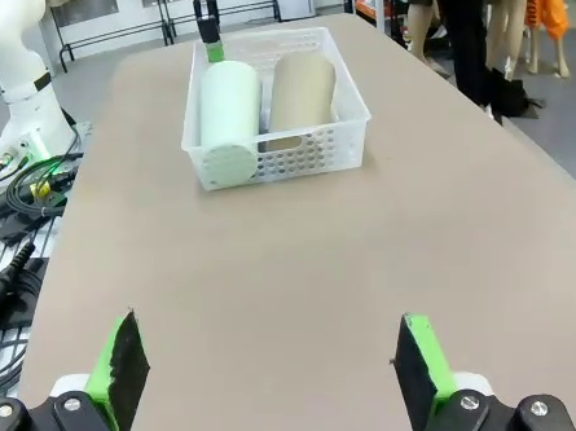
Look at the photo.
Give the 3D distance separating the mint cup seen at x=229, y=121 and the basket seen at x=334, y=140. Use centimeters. Around 12.0 centimetres.
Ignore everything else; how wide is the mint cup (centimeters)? Around 7.0 centimetres.
